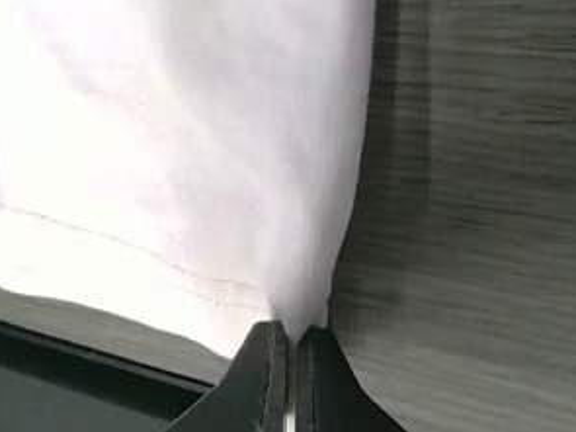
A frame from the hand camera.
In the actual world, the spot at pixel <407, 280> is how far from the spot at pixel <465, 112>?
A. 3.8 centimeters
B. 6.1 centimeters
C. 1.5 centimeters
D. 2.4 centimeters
A. 3.8 centimeters

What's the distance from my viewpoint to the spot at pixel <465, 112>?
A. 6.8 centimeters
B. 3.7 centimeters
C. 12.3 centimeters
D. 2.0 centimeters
C. 12.3 centimeters

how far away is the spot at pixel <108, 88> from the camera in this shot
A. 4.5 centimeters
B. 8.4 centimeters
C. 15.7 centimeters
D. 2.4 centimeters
C. 15.7 centimeters

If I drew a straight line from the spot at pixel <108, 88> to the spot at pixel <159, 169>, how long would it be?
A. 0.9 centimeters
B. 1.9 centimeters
B. 1.9 centimeters

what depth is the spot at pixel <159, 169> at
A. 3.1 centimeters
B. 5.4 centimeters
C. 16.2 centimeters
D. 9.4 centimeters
C. 16.2 centimeters

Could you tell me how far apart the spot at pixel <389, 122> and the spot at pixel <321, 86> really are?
1.3 centimeters

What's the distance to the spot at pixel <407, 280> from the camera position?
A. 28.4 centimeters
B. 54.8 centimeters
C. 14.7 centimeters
C. 14.7 centimeters

